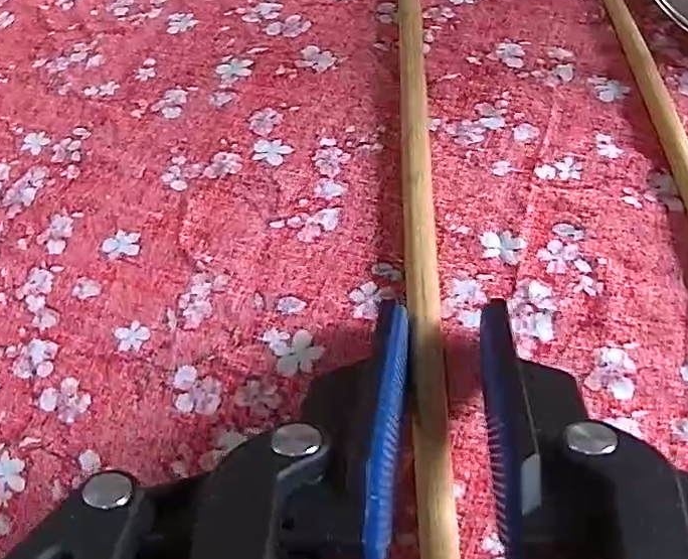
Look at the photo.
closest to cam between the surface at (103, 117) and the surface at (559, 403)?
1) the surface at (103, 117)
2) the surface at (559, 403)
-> 2
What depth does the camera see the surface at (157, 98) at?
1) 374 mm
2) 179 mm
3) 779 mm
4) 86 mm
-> 2
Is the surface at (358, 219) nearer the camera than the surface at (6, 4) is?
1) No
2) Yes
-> 2
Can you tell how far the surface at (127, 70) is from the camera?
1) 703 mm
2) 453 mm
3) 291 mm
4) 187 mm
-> 4
